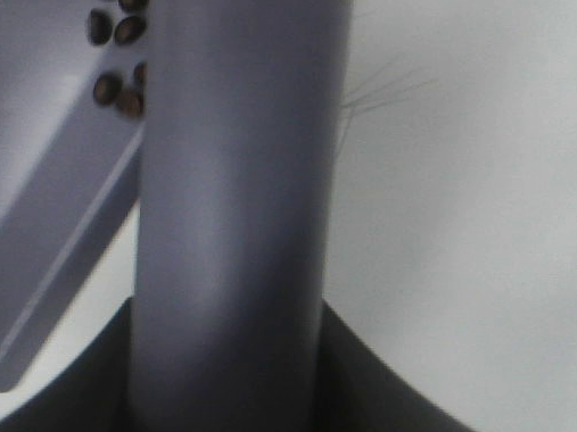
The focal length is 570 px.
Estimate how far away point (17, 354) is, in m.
0.177
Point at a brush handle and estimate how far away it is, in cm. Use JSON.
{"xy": [244, 187], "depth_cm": 8.3}
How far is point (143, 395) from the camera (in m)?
0.087
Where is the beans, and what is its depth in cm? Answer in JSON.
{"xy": [129, 28], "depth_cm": 15.9}
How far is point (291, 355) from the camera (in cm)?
8.9
